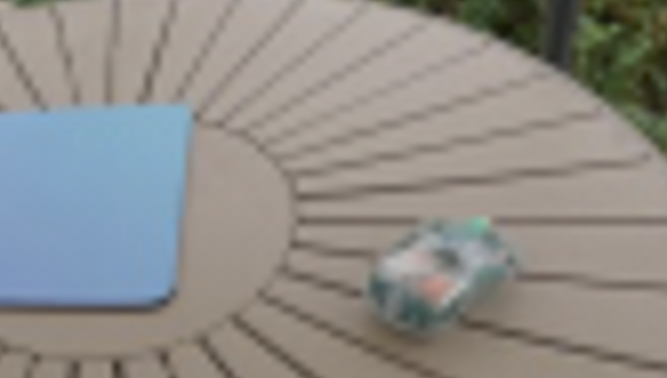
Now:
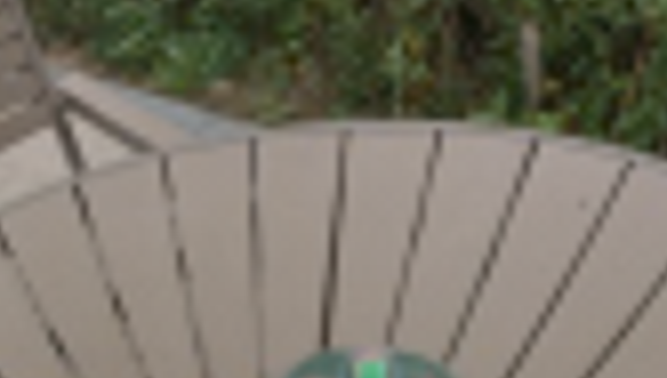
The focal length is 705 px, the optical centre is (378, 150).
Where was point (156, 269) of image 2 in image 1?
[50, 58]
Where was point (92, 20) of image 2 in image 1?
out of view
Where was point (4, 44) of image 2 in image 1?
out of view
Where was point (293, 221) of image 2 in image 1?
[141, 34]
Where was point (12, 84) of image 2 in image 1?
out of view
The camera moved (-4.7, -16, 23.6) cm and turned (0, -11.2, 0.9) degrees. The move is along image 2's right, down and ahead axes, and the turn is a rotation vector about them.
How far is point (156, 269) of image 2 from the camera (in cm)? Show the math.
Match in image 1: (50, 58)
Lens distortion: too large to triangulate
Depth by eye ~ 43.0 cm
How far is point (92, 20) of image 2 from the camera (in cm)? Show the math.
Match in image 1: out of view, so can't triangulate
Depth by eye ~ 232.7 cm
